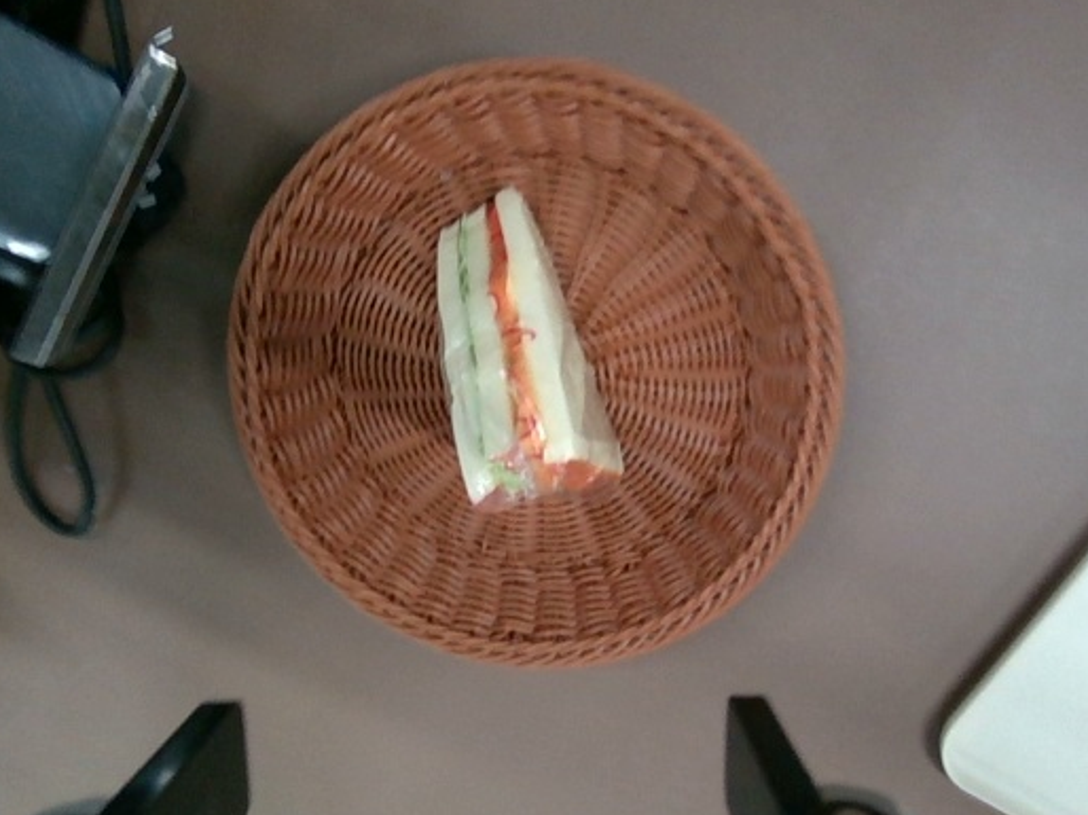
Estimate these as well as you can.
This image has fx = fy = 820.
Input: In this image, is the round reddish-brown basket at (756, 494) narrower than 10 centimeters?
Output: no
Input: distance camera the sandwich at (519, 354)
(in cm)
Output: About 34 centimeters.
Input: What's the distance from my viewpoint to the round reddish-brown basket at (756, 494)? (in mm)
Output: 410 millimeters or so.
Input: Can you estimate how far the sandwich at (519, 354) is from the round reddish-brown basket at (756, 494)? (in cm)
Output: Approximately 15 centimeters.
